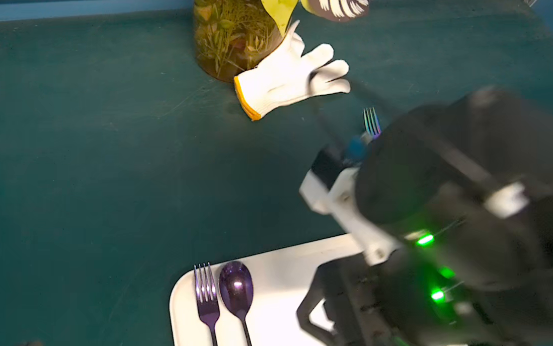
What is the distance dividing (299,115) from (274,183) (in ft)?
0.38

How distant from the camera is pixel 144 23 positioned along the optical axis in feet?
1.73

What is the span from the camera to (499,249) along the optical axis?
150mm

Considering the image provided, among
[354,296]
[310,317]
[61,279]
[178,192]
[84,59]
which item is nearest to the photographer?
[354,296]

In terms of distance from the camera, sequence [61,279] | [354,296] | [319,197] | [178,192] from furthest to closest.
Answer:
[178,192], [61,279], [319,197], [354,296]

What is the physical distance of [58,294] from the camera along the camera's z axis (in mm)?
333

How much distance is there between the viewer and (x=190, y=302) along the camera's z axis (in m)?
0.37

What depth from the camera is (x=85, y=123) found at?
0.42 metres

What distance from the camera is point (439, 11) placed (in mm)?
705

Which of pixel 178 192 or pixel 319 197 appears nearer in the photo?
pixel 319 197

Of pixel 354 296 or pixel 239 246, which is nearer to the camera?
pixel 354 296

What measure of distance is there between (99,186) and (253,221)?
198 millimetres

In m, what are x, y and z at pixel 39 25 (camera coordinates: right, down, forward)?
(-0.386, -0.225, 0.476)

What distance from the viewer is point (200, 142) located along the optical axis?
0.45 meters

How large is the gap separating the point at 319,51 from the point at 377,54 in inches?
4.56

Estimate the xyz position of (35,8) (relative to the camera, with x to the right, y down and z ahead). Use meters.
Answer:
(-0.393, -0.251, 0.473)

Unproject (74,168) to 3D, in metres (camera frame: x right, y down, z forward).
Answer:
(-0.259, -0.004, 0.392)

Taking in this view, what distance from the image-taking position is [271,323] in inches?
15.02

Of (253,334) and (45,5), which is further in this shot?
(45,5)

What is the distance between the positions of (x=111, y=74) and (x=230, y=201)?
0.849ft

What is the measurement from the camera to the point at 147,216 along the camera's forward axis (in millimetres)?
393

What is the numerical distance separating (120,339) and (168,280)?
71mm

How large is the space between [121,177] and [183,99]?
0.14m
